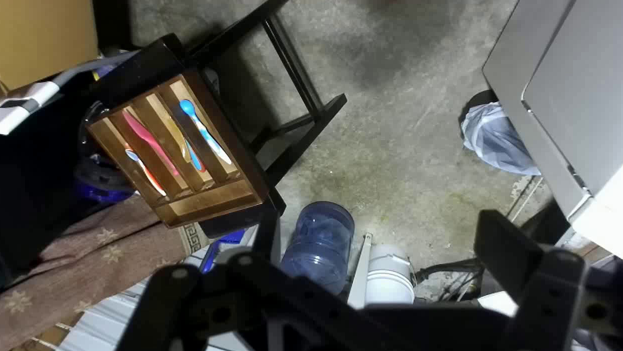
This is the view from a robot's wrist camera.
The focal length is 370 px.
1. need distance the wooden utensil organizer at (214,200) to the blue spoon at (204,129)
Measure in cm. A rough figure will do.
18 cm
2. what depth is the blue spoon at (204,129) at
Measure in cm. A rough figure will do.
77 cm
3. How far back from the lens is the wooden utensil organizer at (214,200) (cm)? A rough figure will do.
87 cm
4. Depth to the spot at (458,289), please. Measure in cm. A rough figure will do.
177 cm
